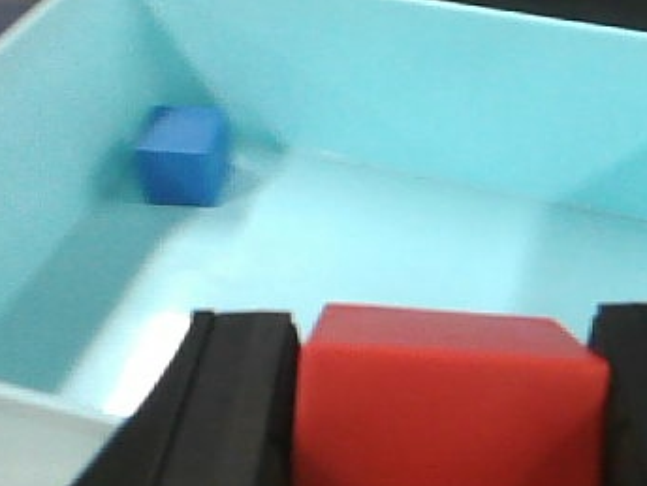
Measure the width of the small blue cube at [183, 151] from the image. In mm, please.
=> The small blue cube at [183, 151]: about 44 mm.
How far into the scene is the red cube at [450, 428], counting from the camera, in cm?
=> Close to 10.0 cm.
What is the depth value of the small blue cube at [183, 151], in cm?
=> The camera is 43.4 cm from the small blue cube at [183, 151].
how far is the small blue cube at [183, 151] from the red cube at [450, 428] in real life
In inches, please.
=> That's roughly 14.0 in.
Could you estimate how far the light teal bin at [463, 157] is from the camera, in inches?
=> The depth is 18.4 in.
